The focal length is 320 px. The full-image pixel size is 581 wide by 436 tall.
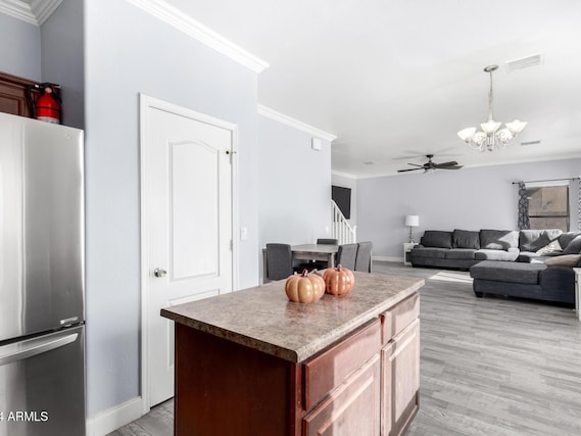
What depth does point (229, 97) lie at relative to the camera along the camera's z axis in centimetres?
277

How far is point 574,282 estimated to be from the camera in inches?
166

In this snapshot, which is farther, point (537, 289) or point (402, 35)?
point (537, 289)

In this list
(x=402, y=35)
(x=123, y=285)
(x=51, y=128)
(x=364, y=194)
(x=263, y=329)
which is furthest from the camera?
(x=364, y=194)

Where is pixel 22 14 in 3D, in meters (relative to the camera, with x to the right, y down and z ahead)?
(-1.80, -1.37, 2.26)

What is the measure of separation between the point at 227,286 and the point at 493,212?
25.6 feet

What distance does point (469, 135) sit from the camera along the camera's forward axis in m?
3.67

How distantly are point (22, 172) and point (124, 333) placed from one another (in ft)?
3.50

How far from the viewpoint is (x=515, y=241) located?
7.40 metres

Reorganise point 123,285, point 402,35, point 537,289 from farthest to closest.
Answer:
1. point 537,289
2. point 402,35
3. point 123,285

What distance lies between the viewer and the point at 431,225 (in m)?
8.98

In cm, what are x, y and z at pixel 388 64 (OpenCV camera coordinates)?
(91, -142, 297)

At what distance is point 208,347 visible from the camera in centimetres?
127

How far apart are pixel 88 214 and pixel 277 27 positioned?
1856 mm

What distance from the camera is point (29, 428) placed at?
159cm

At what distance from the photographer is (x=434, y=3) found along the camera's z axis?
2.12m

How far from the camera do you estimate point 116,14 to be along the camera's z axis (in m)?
2.05

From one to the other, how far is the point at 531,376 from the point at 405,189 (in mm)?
7324

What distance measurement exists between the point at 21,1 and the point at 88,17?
0.71 meters

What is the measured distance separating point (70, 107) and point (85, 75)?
248mm

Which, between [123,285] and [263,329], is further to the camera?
[123,285]

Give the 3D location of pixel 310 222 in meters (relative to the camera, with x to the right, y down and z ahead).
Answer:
(0.33, 0.06, 5.11)

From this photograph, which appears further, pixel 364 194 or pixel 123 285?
pixel 364 194
